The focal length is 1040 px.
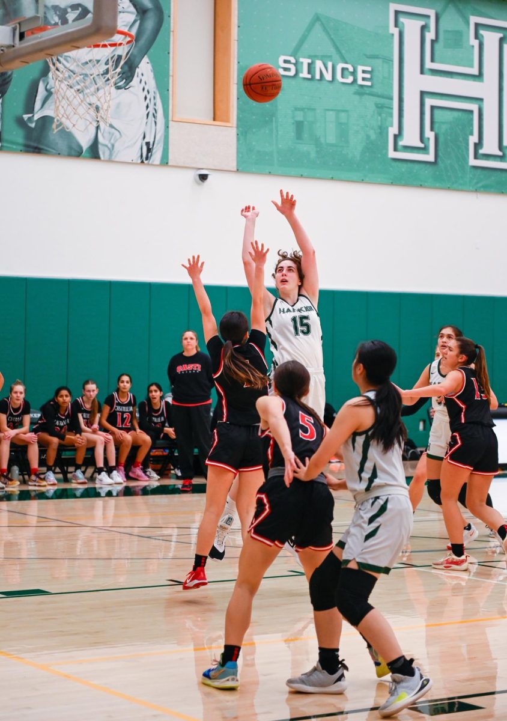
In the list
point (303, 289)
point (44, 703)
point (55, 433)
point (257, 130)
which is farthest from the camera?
point (257, 130)

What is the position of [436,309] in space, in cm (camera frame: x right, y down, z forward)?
(321, -89, 1825)

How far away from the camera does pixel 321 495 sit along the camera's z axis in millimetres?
4746

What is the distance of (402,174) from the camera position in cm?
1803

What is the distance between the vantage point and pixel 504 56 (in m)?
18.9

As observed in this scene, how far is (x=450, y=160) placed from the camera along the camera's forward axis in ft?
60.6

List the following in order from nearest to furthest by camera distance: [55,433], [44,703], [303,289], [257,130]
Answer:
[44,703] < [303,289] < [55,433] < [257,130]

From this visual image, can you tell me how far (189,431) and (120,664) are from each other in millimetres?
8154

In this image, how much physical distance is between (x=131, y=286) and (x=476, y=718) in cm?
1214

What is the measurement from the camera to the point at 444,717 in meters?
4.27

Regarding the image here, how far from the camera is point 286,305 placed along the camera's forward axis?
705 centimetres

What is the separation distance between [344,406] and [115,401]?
10149mm

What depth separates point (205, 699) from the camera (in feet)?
14.7

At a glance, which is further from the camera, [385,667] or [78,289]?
[78,289]

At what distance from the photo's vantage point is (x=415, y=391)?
6.75 metres

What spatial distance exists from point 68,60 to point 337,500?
7.03 m

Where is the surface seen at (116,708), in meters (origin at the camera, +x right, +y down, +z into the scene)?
(-0.57, 1.44, 4.29)

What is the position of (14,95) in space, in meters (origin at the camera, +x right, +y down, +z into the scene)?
(-3.42, -3.79, 14.88)

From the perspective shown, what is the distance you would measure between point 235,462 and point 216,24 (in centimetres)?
1182

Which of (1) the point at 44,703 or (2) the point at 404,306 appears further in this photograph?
(2) the point at 404,306

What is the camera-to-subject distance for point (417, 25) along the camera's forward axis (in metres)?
18.1

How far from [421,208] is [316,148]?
2.30 meters

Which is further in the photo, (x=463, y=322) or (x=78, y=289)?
(x=463, y=322)
